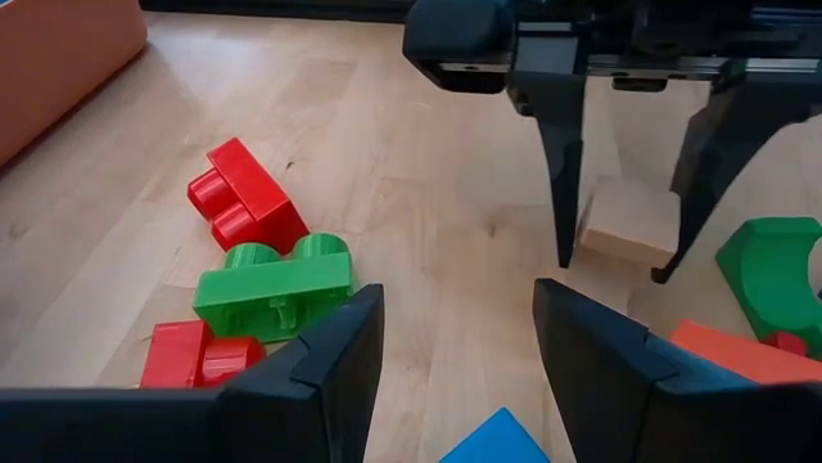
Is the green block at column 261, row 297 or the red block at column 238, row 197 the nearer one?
The green block

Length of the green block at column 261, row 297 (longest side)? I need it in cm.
6.3cm

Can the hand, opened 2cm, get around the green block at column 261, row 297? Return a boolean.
False

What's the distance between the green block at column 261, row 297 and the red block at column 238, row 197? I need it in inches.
2.5in

